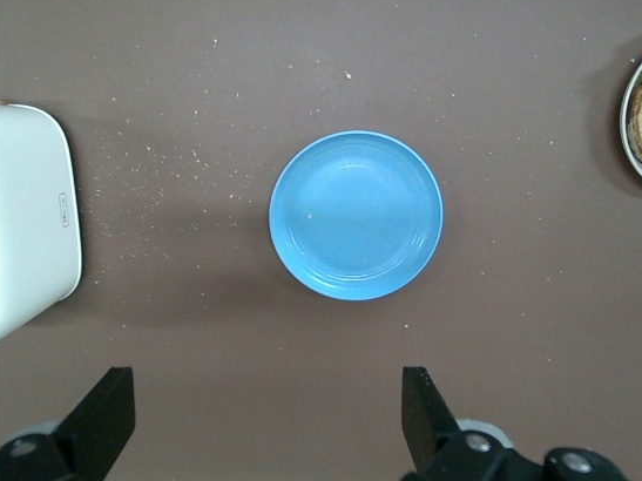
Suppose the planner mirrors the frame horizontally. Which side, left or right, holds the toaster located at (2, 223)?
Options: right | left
right

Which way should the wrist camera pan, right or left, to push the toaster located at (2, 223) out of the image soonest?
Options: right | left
right

